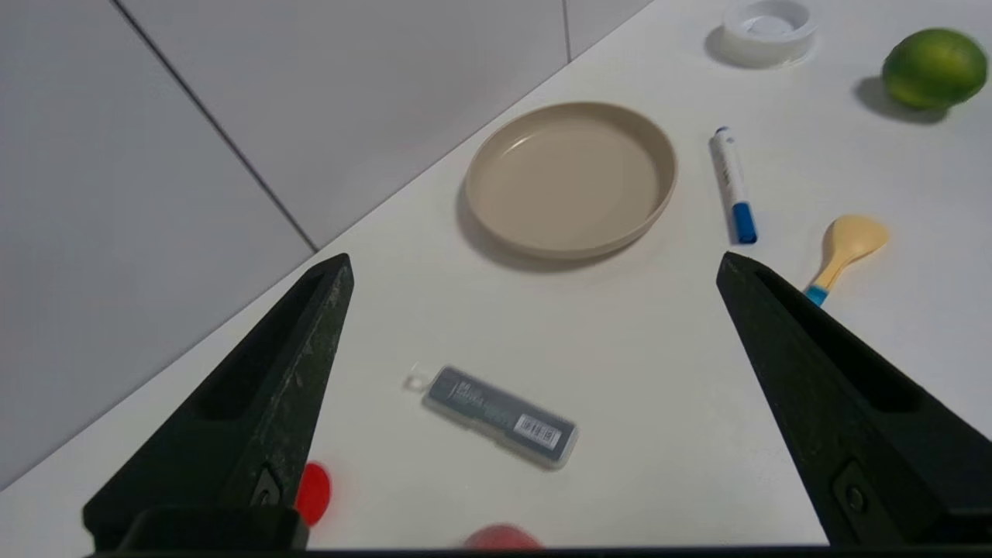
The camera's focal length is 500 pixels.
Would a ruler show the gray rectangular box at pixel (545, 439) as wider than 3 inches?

No.

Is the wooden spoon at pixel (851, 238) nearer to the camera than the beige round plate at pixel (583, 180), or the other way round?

The wooden spoon.

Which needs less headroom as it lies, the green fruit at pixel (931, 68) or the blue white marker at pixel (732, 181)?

The blue white marker.

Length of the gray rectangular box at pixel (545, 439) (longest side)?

5 inches.

